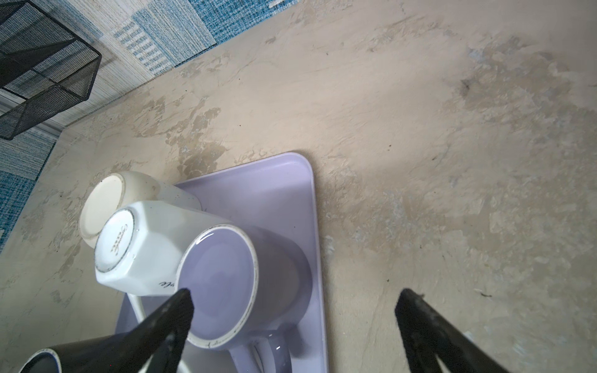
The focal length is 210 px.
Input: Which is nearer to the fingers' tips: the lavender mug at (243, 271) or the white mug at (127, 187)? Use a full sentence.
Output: The fingertips lie closer to one of the lavender mug at (243, 271) and the white mug at (127, 187): the lavender mug.
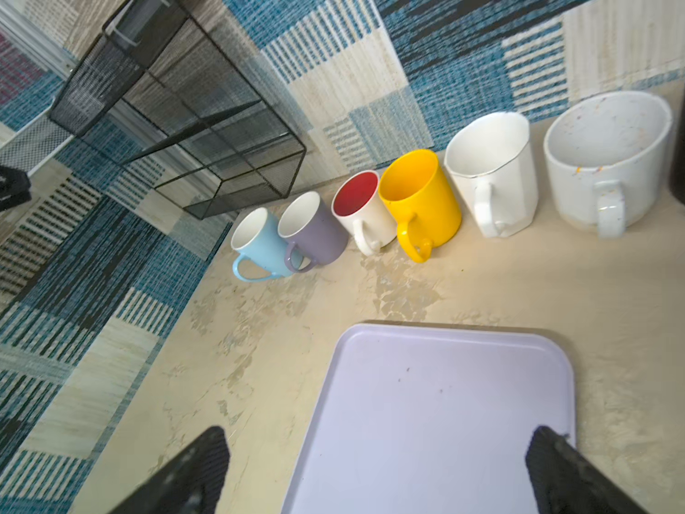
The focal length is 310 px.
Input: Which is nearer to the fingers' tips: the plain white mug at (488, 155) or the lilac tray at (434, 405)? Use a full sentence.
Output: The fingertips lie closer to one of the plain white mug at (488, 155) and the lilac tray: the lilac tray.
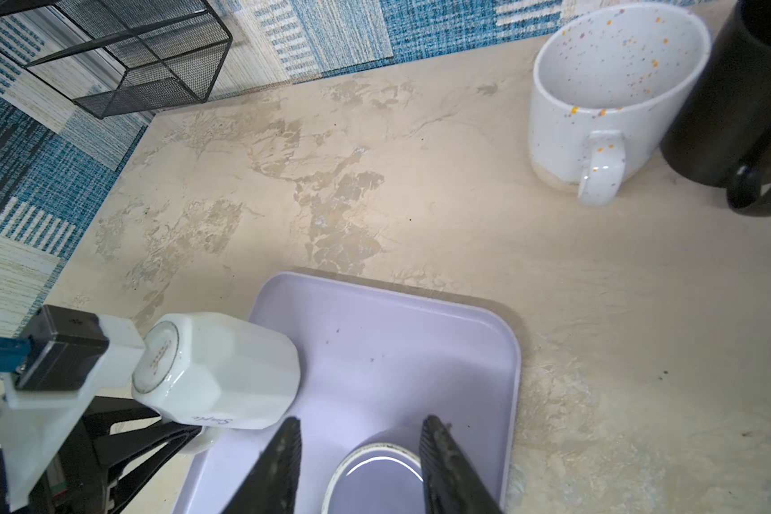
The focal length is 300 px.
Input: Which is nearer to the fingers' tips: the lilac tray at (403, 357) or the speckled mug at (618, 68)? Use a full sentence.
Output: The fingertips lie closer to one of the lilac tray and the speckled mug: the lilac tray.
